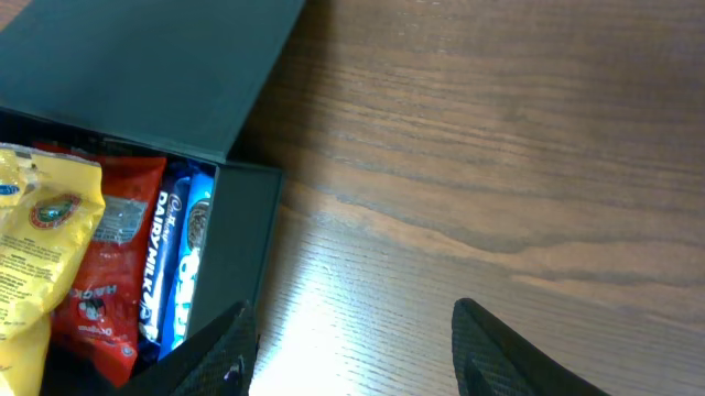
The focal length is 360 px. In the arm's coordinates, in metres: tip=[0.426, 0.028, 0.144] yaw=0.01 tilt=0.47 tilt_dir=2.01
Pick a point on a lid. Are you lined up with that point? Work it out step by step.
Lid: at (143, 70)
Going straight down, the gripper lands at: (397, 247)
Gap right in the image ≈ -0.148 m
Gap up in the image ≈ 0.111 m
Image right, in the arm's axes = (cos(yaw), sin(yaw)) = (cos(0.01), sin(0.01)) = (1.000, 0.010)
Image up, in the arm's axes = (-sin(yaw), cos(yaw)) = (-0.010, 1.000)
Move = gap right × image right + gap up × image up = -0.148 × (1.000, 0.010) + 0.111 × (-0.010, 1.000) = (-0.149, 0.110) m
New position = tip + move = (0.426, 0.028) + (-0.149, 0.110) = (0.277, 0.138) m
Distance to move = √((-0.149)² + 0.110²) = 0.185 m
Lined up (within 0.02 m)? 0.185 ≥ 0.02, so no
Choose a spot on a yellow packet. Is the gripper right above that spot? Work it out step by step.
Yellow packet: at (52, 204)
Going straight down, the gripper lands at: (397, 247)
Gap right in the image ≈ -0.198 m
Gap up in the image ≈ 0.030 m
Image right, in the arm's axes = (cos(yaw), sin(yaw)) = (cos(0.01), sin(0.01)) = (1.000, 0.010)
Image up, in the arm's axes = (-sin(yaw), cos(yaw)) = (-0.010, 1.000)
Move = gap right × image right + gap up × image up = -0.198 × (1.000, 0.010) + 0.030 × (-0.010, 1.000) = (-0.198, 0.028) m
New position = tip + move = (0.426, 0.028) + (-0.198, 0.028) = (0.228, 0.056) m
Distance to move = √((-0.198)² + 0.028²) = 0.200 m
Lined up (within 0.02 m)? 0.200 ≥ 0.02, so no
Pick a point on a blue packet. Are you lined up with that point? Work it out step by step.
Blue packet: at (172, 199)
Going straight down, the gripper lands at: (397, 247)
Gap right in the image ≈ -0.150 m
Gap up in the image ≈ 0.032 m
Image right, in the arm's axes = (cos(yaw), sin(yaw)) = (cos(0.01), sin(0.01)) = (1.000, 0.010)
Image up, in the arm's axes = (-sin(yaw), cos(yaw)) = (-0.010, 1.000)
Move = gap right × image right + gap up × image up = -0.150 × (1.000, 0.010) + 0.032 × (-0.010, 1.000) = (-0.150, 0.030) m
New position = tip + move = (0.426, 0.028) + (-0.150, 0.030) = (0.276, 0.058) m
Distance to move = √((-0.150)² + 0.030²) = 0.153 m
Lined up (within 0.02 m)? 0.153 ≥ 0.02, so no
